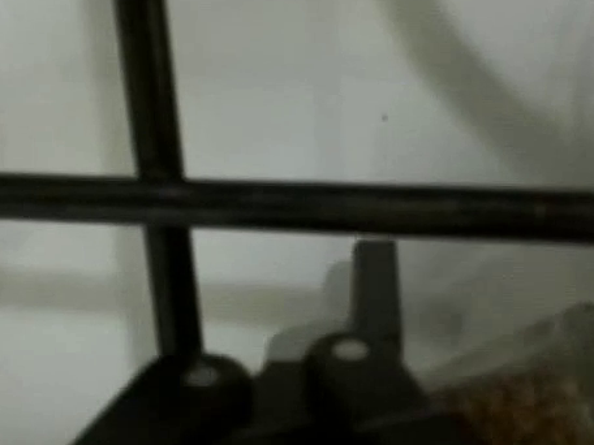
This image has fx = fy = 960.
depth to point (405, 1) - 0.160 metres
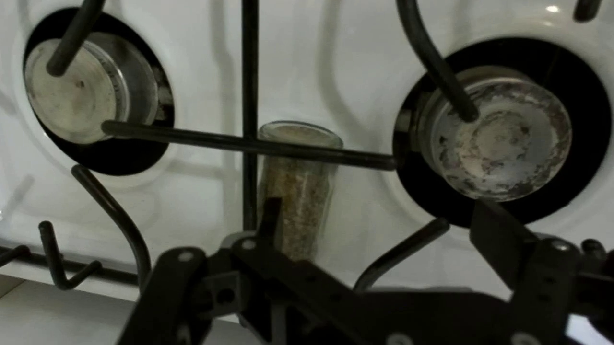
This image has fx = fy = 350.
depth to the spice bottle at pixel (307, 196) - 0.172 metres
